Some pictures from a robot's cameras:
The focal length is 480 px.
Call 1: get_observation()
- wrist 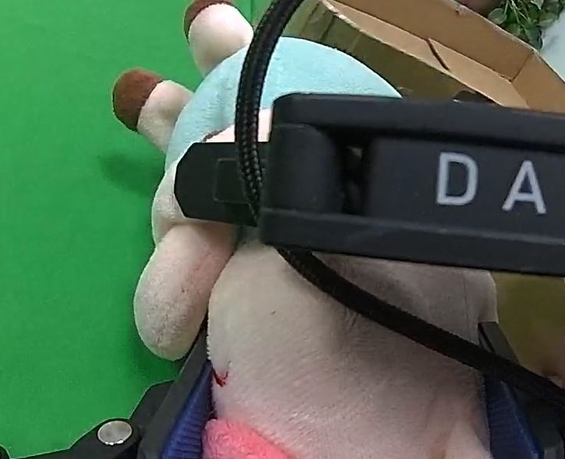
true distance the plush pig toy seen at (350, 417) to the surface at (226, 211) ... 5.3 centimeters
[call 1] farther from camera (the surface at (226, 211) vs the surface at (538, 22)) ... the surface at (538, 22)
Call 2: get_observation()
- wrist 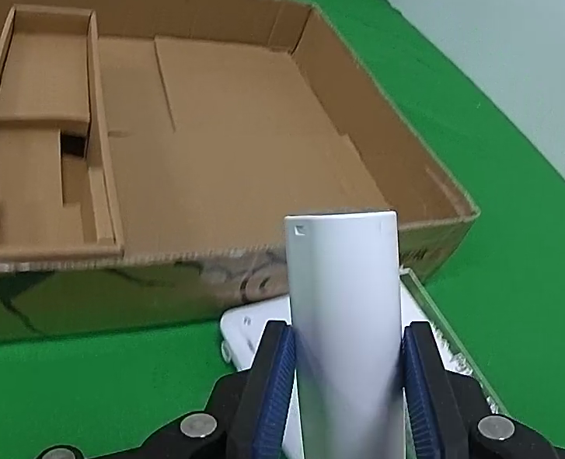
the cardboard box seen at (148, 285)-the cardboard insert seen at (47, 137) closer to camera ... the cardboard box
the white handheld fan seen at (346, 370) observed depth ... 11.2 centimeters
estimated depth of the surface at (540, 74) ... 70.4 centimeters
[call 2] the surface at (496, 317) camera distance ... 39.1 centimeters
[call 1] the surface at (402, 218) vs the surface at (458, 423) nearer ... the surface at (402, 218)
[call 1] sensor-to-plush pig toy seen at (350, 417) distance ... 9.4 centimeters
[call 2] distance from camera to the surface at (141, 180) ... 36.5 centimeters
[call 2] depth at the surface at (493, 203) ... 52.6 centimeters
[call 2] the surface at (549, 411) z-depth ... 33.3 centimeters
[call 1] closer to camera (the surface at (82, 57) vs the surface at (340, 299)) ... the surface at (340, 299)
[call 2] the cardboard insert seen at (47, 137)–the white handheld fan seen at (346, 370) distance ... 28.5 centimeters
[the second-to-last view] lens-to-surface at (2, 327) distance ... 15.5 centimeters
